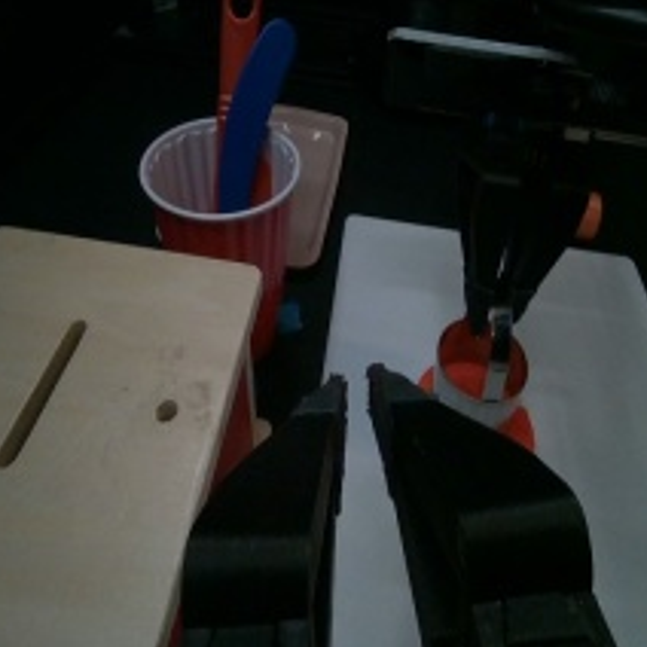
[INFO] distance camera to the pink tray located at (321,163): 495mm.
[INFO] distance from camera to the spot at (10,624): 137mm.
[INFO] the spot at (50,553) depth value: 148mm.
